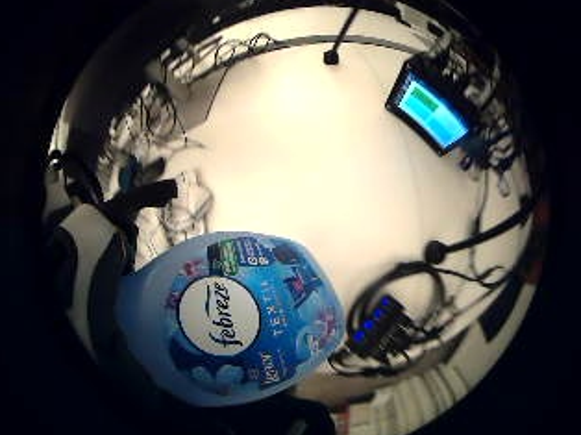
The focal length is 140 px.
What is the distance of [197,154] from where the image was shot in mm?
251

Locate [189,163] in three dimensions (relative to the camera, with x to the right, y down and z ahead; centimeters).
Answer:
(-22.4, -11.5, 25.3)

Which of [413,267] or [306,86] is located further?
[306,86]

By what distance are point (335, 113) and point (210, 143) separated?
25.8cm

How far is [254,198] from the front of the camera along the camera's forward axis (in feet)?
0.730

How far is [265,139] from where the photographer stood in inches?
8.89

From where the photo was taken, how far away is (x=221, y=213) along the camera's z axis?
23.8 centimetres

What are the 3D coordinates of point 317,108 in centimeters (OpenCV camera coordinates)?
(4.8, -19.9, 20.7)

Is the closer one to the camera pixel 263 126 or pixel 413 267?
pixel 413 267

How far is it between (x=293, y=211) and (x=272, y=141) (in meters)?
0.130

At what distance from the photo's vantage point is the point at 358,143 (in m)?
0.190

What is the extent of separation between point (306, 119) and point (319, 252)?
0.744 ft

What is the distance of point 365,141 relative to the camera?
0.614ft

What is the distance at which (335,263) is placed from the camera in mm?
196

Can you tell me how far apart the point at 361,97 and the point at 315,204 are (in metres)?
0.236

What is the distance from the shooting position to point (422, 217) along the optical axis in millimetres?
163

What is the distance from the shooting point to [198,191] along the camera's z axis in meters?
0.229

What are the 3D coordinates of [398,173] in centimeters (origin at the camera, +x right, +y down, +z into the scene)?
(16.9, -6.7, 17.4)

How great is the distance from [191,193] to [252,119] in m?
0.188

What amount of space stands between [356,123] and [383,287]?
27.2 cm
